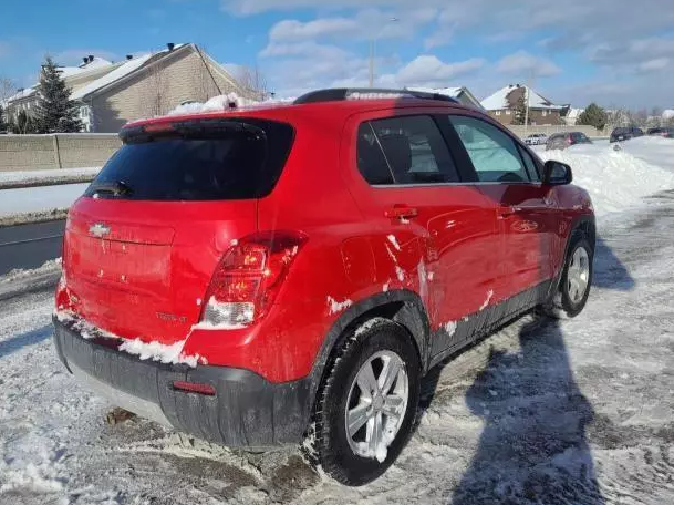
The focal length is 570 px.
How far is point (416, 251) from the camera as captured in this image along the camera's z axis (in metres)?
2.93

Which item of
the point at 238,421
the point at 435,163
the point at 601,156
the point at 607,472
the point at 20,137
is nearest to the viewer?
the point at 238,421

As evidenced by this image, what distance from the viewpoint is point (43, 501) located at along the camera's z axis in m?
2.68

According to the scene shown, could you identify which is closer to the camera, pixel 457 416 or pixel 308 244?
pixel 308 244

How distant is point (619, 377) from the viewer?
387 cm

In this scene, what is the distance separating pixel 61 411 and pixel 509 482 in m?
2.69

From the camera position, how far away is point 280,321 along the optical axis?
231cm

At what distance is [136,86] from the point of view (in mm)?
45768

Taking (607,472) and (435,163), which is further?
(435,163)

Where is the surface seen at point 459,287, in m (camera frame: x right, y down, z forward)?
(0.72, 0.20, 3.32)

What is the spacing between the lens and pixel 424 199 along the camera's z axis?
120 inches

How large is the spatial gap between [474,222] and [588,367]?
5.06 ft

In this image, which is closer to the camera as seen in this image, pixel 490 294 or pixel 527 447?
pixel 527 447

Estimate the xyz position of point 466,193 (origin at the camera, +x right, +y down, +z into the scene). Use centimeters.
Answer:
(78, -35, 340)

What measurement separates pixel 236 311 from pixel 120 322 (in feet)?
2.32

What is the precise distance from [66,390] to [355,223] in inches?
98.4

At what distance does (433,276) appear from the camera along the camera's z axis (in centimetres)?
308

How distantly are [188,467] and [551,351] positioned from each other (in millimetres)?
2816

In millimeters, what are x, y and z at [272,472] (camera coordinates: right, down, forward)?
(-329, 1124, 2889)

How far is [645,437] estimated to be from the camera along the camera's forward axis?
311cm

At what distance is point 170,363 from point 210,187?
78 centimetres

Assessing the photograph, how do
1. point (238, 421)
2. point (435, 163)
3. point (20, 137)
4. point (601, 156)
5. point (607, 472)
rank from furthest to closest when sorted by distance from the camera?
point (20, 137)
point (601, 156)
point (435, 163)
point (607, 472)
point (238, 421)

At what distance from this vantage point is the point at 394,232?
9.21 ft
